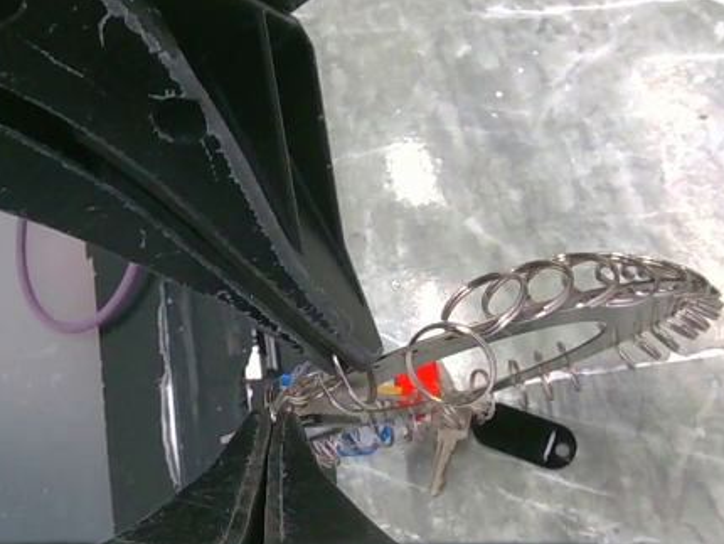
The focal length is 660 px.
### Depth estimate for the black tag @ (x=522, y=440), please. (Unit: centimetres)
30.9

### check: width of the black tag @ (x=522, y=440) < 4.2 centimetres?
yes

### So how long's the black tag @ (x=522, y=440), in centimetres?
4.3

